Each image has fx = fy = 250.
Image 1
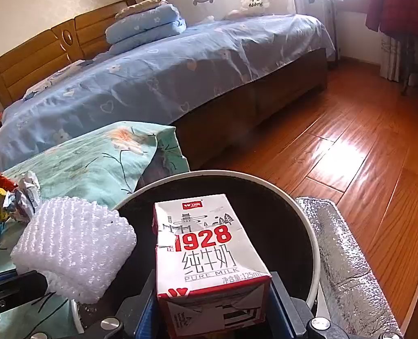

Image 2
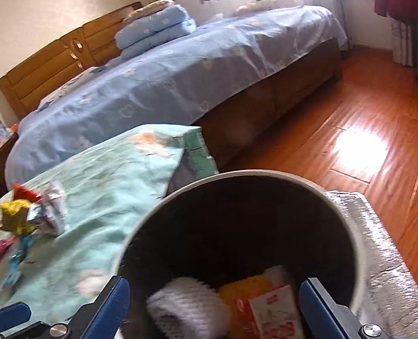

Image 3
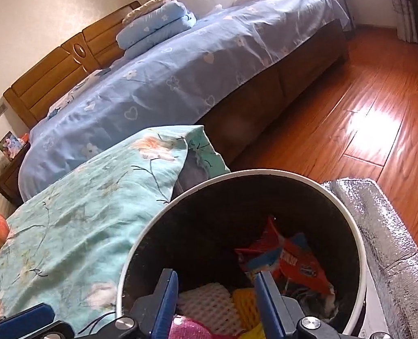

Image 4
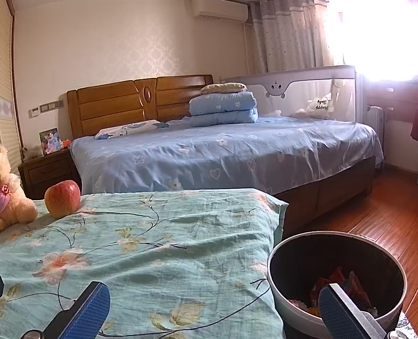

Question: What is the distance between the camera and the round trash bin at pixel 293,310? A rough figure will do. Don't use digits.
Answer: Twenty-two centimetres

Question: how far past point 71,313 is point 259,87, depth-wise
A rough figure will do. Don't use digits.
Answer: Two hundred forty-one centimetres

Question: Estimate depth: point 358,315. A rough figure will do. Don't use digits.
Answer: Seven centimetres

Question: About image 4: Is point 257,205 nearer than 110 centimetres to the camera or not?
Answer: Yes

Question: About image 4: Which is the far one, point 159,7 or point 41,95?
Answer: Point 159,7

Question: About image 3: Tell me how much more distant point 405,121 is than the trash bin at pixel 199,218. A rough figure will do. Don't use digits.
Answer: Fifty-three centimetres

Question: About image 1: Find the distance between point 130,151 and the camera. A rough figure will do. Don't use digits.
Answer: Thirty-five centimetres

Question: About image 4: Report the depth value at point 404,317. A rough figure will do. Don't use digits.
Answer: Thirty-five centimetres

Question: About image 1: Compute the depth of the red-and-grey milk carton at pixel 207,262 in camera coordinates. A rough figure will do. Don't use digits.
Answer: Ten centimetres

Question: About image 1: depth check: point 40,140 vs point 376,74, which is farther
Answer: Point 376,74

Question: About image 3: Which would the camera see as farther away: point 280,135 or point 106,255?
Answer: Point 280,135

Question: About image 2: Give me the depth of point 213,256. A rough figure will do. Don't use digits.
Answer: Twenty-seven centimetres

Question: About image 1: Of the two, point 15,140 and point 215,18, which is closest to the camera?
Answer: Point 15,140

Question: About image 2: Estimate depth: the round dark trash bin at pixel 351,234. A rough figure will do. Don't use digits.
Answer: Fifteen centimetres

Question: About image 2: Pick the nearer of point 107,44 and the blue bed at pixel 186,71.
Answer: The blue bed at pixel 186,71

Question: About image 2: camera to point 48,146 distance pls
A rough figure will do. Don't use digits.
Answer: Fifty-four centimetres

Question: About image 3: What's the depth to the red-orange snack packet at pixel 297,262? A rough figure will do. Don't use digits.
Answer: Twenty-one centimetres

